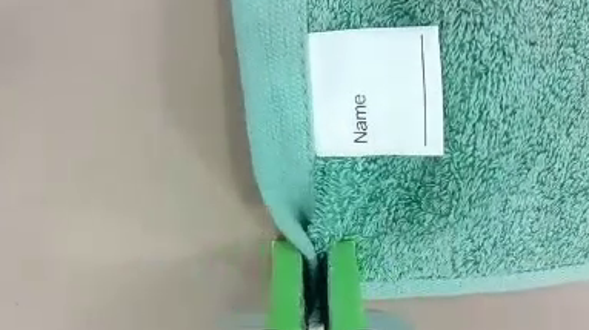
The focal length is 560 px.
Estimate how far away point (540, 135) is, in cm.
14.4
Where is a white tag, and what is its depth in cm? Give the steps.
Position in the image: (374, 91)
Edge pixels: (311, 95), (441, 90)
Span in the image = √((441 − 311)² + (95 − 90)²) = 130 px
True span ≈ 3.3 cm
Distance = focal length × true span ÷ span in the image = 560 × 3.3 ÷ 130 = 14.2 cm
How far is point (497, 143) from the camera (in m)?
0.144
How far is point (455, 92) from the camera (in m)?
0.138
